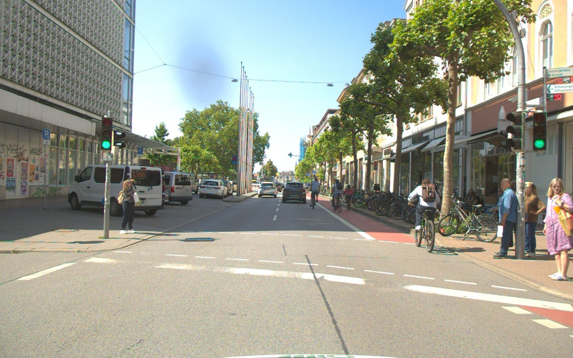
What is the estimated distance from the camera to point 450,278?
8.08m

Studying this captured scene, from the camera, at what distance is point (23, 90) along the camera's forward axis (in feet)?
76.6

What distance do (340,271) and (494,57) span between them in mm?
8702

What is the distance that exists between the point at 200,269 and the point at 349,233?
24.0ft

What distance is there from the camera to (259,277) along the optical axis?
25.2 ft

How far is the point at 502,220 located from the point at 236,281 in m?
6.90

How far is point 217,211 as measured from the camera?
81.1ft

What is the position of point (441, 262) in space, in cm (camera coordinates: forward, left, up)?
(982, -306, -168)

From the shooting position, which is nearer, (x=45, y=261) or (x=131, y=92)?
(x=45, y=261)

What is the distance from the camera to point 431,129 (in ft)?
109

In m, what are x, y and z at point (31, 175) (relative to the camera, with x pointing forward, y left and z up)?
(25.99, 14.02, 0.05)

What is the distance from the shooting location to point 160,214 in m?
20.9

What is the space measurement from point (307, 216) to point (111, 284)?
598 inches

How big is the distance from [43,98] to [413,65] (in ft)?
62.4

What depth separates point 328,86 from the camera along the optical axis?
3889 centimetres

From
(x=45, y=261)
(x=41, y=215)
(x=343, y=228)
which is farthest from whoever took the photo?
(x=41, y=215)

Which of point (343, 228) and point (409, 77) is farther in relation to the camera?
point (409, 77)

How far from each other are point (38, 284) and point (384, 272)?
18.1ft

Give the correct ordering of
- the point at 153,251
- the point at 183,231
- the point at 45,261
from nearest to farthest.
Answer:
the point at 45,261 < the point at 153,251 < the point at 183,231

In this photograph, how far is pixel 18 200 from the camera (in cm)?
2448

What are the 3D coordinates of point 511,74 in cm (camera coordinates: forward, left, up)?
(2286, -1043, 459)

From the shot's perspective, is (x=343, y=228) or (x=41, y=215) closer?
(x=343, y=228)

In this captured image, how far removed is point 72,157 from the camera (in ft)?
104
